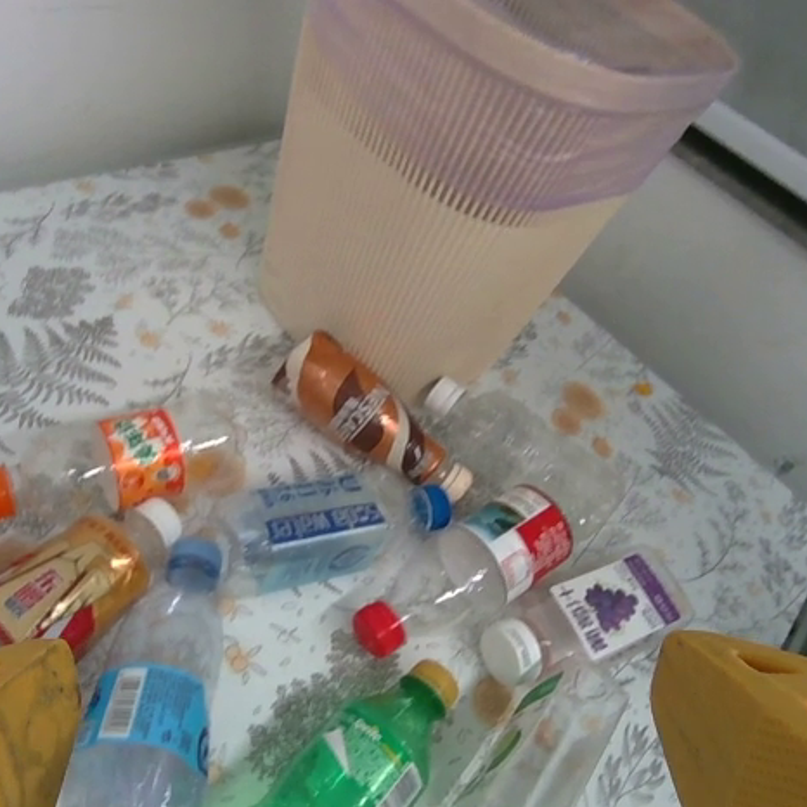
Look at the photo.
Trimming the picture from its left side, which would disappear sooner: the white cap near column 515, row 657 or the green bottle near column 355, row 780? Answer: The green bottle.
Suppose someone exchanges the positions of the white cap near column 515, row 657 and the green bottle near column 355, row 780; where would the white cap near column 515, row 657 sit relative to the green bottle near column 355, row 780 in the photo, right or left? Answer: Left.
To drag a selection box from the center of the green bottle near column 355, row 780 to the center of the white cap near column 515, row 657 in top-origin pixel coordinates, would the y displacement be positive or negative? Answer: Negative.
